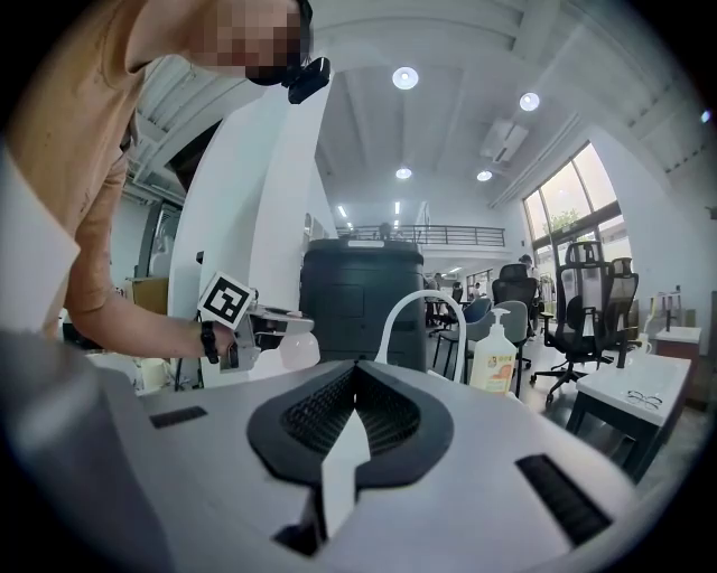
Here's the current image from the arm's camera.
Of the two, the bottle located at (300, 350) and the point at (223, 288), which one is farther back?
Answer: I think the bottle located at (300, 350).
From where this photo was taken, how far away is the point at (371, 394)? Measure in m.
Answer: 0.086 m, roughly.
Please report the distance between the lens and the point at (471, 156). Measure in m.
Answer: That's 3.769 m.
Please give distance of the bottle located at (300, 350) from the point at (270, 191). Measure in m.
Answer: It's about 0.406 m.
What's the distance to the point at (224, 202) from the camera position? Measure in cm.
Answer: Roughly 38.5 cm.
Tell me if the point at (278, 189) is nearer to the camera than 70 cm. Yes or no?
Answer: yes
